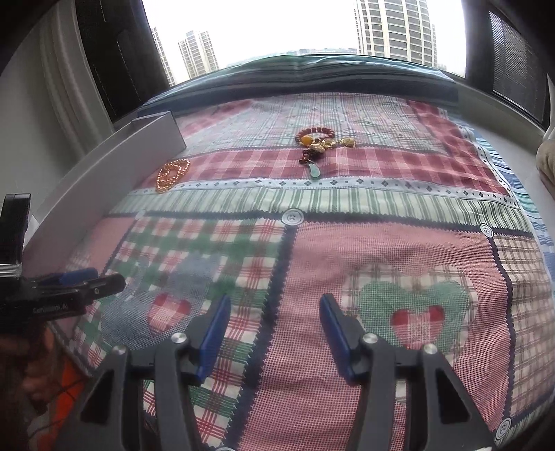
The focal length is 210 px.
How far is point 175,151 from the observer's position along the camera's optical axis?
1.329 feet

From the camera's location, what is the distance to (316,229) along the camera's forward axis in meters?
0.20

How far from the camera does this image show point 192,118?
583mm

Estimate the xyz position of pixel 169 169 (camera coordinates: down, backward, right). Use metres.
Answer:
(-0.135, -0.362, -0.203)

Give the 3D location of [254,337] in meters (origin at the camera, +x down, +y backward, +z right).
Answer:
(0.075, -0.151, -0.015)

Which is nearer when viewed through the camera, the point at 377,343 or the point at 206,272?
the point at 377,343

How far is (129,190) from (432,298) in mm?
503

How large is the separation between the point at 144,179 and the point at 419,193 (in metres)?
0.48

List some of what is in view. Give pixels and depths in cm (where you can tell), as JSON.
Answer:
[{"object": "long grey box", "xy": [104, 173], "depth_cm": 29.6}, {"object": "dark red bead bracelet", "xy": [317, 141]}, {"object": "patchwork cloth", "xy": [347, 243], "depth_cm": 18.7}]

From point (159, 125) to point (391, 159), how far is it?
1.412 ft

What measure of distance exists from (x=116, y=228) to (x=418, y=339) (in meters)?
0.42

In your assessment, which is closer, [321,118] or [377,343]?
[377,343]

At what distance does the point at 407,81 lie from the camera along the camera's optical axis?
390 mm

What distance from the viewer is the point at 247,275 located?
7.37 inches

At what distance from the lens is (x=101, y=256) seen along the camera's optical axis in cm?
24.9

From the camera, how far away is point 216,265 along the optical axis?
202 millimetres

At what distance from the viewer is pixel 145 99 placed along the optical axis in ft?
2.44

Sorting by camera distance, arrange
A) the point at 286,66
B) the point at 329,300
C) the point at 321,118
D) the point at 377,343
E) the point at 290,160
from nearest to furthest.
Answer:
the point at 377,343
the point at 329,300
the point at 290,160
the point at 321,118
the point at 286,66
